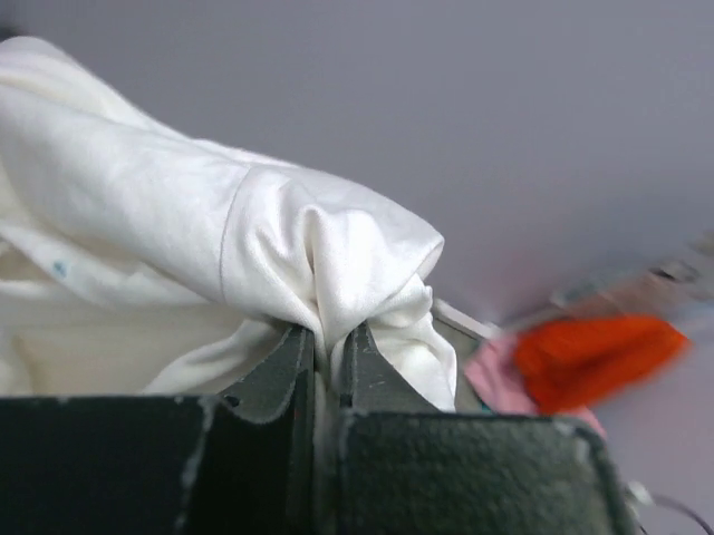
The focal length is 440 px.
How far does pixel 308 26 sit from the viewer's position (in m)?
0.508

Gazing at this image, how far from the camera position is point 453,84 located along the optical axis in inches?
21.40

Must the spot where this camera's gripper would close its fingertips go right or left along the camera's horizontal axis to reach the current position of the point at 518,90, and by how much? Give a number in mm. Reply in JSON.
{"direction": "right", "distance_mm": 209}

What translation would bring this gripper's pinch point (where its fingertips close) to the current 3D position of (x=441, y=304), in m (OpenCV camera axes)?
(0.173, 0.050, 0.704)

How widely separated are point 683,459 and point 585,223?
477 mm

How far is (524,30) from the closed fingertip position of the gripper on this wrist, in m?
0.483

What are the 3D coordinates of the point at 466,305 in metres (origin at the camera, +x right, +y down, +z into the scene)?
(0.233, 0.074, 0.913)

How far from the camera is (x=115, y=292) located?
0.152 meters

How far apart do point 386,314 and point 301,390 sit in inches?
2.37

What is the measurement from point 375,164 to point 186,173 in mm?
533

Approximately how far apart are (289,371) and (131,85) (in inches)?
25.29

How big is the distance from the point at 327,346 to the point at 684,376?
98.3cm

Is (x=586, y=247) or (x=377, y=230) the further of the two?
(x=586, y=247)

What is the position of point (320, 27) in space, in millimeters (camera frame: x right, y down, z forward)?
(-41, -285, 507)

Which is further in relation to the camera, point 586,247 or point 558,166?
point 586,247

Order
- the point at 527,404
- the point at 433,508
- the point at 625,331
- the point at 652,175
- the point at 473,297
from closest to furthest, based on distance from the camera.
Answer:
the point at 433,508 < the point at 652,175 < the point at 625,331 < the point at 527,404 < the point at 473,297

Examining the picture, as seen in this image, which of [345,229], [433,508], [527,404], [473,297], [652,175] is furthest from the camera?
[473,297]

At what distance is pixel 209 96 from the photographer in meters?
0.594

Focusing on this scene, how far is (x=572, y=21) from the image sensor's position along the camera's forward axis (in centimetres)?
47.3

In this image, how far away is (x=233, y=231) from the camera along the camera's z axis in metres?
0.133

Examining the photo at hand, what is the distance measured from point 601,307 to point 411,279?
2.305 feet

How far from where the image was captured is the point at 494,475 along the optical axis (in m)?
0.031

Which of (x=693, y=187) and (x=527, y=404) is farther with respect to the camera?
(x=527, y=404)

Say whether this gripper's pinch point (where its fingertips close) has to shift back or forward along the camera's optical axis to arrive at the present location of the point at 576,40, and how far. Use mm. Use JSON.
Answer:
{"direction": "forward", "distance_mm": 338}

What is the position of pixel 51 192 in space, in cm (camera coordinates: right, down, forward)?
(-10.4, -2.7, 14.8)

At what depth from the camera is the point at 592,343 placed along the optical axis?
0.679 metres

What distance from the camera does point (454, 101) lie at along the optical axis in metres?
0.562
